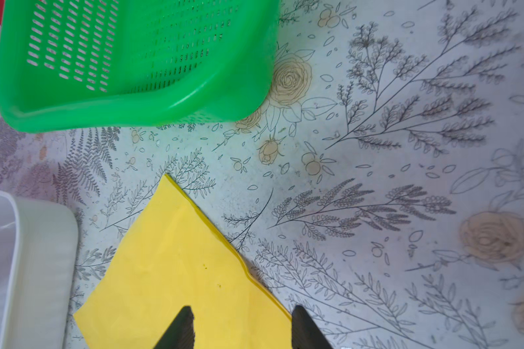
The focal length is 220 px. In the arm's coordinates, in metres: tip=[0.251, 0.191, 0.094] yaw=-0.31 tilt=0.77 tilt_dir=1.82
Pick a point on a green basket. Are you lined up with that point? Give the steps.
Green basket: pixel (99, 62)
Going straight down, the gripper lands at: (289, 281)
Gap right in the image ≈ -0.201 m
Gap up in the image ≈ 0.213 m
Image right, in the arm's axes = (cos(yaw), sin(yaw)) = (cos(-0.31), sin(-0.31)) = (0.952, -0.305)
Image up, in the arm's axes = (-sin(yaw), cos(yaw)) = (0.305, 0.952)
Move = gap right · image right + gap up · image up = -0.201 · (0.952, -0.305) + 0.213 · (0.305, 0.952) = (-0.126, 0.264) m
Goal = tip + move = (0.251, 0.191) + (-0.126, 0.264) = (0.125, 0.455) m
Length of the move = √((-0.126)² + 0.264²) = 0.293 m
Lined up (within 0.02 m)? 0.293 ≥ 0.02, so no
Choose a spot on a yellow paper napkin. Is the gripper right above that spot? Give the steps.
Yellow paper napkin: pixel (176, 266)
Going straight down, the gripper lands at: (289, 281)
Gap right in the image ≈ -0.107 m
Gap up in the image ≈ 0.003 m
Image right, in the arm's axes = (cos(yaw), sin(yaw)) = (cos(-0.31), sin(-0.31)) = (0.952, -0.305)
Image up, in the arm's axes = (-sin(yaw), cos(yaw)) = (0.305, 0.952)
Move = gap right · image right + gap up · image up = -0.107 · (0.952, -0.305) + 0.003 · (0.305, 0.952) = (-0.101, 0.035) m
Goal = tip + move = (0.251, 0.191) + (-0.101, 0.035) = (0.150, 0.226) m
Length of the move = √((-0.101)² + 0.035²) = 0.107 m
Lined up (within 0.02 m)? 0.107 ≥ 0.02, so no
